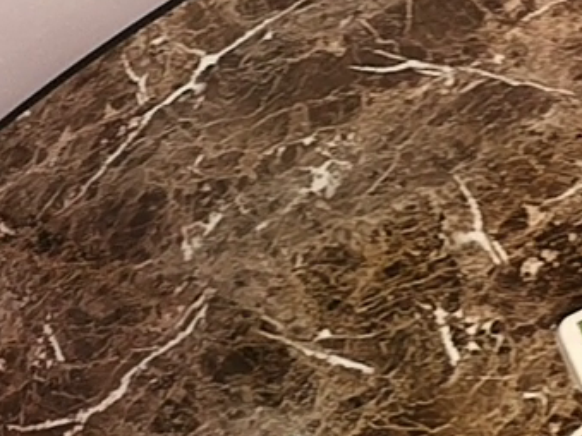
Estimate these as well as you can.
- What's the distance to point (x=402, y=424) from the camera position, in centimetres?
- I'd say 35.7 centimetres.
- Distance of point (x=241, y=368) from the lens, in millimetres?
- Maybe 406 millimetres.
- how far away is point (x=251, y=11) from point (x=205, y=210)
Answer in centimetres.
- Just about 18.7 centimetres.
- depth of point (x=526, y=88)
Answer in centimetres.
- Depth: 39.6 centimetres.
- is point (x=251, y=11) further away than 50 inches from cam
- no
